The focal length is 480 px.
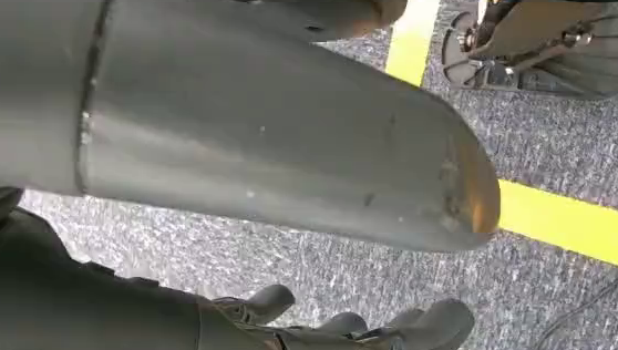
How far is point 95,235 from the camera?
1.16 metres

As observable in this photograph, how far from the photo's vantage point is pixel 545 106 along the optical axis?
0.56 meters

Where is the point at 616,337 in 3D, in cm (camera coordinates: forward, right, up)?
(51.5, 35.5, -18.7)

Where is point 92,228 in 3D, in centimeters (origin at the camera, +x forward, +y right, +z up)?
(117.1, -51.2, -12.9)

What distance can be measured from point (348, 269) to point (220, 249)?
0.28m

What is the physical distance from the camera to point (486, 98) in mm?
607

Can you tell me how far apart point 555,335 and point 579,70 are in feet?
1.04

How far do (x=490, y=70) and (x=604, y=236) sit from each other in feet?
0.79

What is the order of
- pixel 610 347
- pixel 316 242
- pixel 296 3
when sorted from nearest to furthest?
pixel 296 3
pixel 610 347
pixel 316 242

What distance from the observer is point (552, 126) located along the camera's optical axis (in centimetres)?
55.8

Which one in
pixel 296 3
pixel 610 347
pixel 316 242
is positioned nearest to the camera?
pixel 296 3

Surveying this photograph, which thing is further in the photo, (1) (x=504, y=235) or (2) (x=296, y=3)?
(1) (x=504, y=235)

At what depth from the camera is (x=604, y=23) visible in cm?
51.0

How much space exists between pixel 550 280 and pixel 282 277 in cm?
43.2

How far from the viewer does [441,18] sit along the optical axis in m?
0.64

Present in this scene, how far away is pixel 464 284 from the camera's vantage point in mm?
628

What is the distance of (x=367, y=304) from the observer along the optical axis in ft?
2.38

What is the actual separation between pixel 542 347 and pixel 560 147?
9.78 inches

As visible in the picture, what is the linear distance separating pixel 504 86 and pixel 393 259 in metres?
0.29

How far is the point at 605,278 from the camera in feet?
1.72

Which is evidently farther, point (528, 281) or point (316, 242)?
point (316, 242)

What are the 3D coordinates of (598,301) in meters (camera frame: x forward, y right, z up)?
(0.527, 0.339, -0.148)
